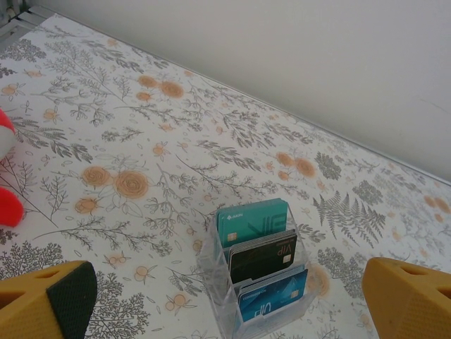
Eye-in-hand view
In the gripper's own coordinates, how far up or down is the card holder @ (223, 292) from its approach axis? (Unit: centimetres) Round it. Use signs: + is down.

15

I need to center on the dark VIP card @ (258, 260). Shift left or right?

right

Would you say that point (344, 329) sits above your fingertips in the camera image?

no

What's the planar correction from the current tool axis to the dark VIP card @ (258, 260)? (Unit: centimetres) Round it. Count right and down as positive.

[3, 13]

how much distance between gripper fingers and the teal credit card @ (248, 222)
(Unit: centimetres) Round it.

20

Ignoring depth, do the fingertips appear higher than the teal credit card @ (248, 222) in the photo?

no

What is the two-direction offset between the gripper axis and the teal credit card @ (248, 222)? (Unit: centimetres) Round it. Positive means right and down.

[2, 10]

